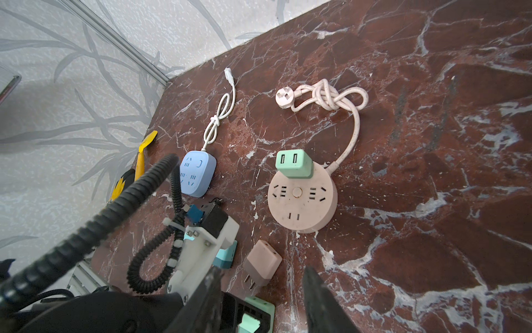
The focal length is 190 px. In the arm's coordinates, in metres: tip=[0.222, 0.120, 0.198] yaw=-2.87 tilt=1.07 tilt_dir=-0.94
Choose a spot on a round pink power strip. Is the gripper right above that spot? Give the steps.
Round pink power strip: at (302, 200)
Where the gripper would land: (337, 274)
Error right in the picture ≈ -0.027 m
Error up in the picture ≈ 0.087 m
Picture right, in the arm's axes = (cos(yaw), sin(yaw)) = (cos(-2.87), sin(-2.87)) = (-0.963, -0.268)
Picture up, in the arm's axes = (-sin(yaw), cos(yaw)) = (0.268, -0.963)
Move = error right × picture right + error up × picture up = -0.027 × (-0.963, -0.268) + 0.087 × (0.268, -0.963) = (0.049, -0.077) m
Goal = tip + move = (0.222, 0.120) + (0.049, -0.077) = (0.271, 0.043) m
Distance to move = √(0.049² + (-0.077)²) = 0.091 m
Lined up (within 0.02 m)? 0.091 ≥ 0.02, so no
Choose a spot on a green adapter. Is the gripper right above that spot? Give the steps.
Green adapter: at (294, 164)
Where the gripper would land: (337, 274)
Error right in the picture ≈ -0.016 m
Error up in the picture ≈ 0.118 m
Picture right, in the arm's axes = (cos(yaw), sin(yaw)) = (cos(-2.87), sin(-2.87)) = (-0.963, -0.268)
Picture up, in the arm's axes = (-sin(yaw), cos(yaw)) = (0.268, -0.963)
Move = error right × picture right + error up × picture up = -0.016 × (-0.963, -0.268) + 0.118 × (0.268, -0.963) = (0.047, -0.109) m
Goal = tip + move = (0.222, 0.120) + (0.047, -0.109) = (0.269, 0.011) m
Distance to move = √(0.047² + (-0.109)²) = 0.119 m
Lined up (within 0.02 m)? 0.119 ≥ 0.02, so no
